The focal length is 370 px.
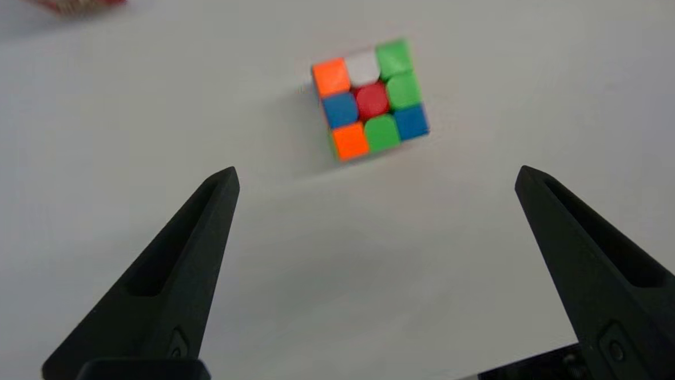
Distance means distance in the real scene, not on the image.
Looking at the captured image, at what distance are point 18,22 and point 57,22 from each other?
23mm

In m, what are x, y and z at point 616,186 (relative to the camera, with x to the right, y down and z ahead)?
(0.219, -0.003, 0.277)

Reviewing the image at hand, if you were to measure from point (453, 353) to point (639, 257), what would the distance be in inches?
9.43

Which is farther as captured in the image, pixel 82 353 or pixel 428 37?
pixel 428 37

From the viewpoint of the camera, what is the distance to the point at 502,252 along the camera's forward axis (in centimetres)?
27.9

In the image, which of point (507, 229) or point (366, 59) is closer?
point (366, 59)

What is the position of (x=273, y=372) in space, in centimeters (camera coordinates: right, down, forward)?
(-4.8, 14.0, 28.2)

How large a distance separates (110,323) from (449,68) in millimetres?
256

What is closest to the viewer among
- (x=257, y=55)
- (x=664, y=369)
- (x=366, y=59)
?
(x=664, y=369)

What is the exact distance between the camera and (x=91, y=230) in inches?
10.42

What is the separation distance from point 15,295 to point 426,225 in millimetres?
297

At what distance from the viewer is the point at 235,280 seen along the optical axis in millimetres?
273

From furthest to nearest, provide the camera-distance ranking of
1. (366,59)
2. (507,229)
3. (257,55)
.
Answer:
(507,229) > (257,55) > (366,59)

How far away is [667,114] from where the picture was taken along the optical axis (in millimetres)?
272

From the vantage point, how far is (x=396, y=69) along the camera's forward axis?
0.668 ft

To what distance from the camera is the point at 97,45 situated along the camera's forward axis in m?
0.252

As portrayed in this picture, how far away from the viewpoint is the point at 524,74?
26.6 cm

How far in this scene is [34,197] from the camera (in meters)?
0.261

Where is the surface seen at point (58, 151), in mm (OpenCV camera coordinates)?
(-189, -26, 258)

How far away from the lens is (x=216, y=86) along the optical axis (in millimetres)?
258

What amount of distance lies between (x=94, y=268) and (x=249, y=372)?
0.444ft

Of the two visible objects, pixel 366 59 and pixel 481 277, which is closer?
pixel 366 59

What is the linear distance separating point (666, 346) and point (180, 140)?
0.875 feet
